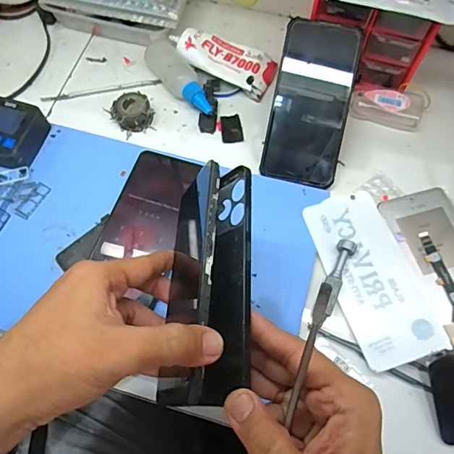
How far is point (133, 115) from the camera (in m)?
0.465
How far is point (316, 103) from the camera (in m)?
0.438
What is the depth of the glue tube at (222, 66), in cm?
50.3
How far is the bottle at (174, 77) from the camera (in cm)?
48.9
